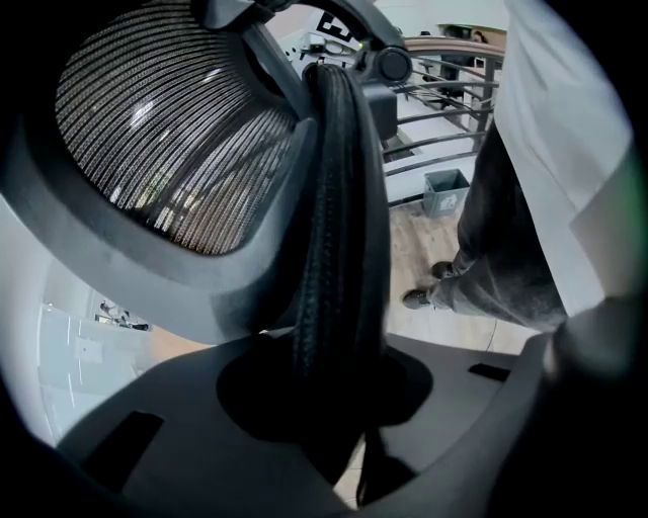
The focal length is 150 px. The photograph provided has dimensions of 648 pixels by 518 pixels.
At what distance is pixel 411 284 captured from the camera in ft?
2.895

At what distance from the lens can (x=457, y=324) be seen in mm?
680

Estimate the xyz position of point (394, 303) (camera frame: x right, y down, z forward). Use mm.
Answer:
(455, 303, 886)

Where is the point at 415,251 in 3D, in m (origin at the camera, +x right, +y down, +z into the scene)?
(0.631, -0.026, 0.937)

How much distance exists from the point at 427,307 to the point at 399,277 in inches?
10.09

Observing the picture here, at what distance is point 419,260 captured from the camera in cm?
90.8

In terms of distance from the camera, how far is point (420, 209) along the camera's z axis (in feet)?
3.299

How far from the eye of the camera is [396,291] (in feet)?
2.971

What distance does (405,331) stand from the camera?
0.796 m

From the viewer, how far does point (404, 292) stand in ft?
2.903

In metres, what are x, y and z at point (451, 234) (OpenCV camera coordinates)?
(0.894, -0.146, 0.870)

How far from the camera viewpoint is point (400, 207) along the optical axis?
107.6cm

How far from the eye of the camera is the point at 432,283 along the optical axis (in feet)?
2.649
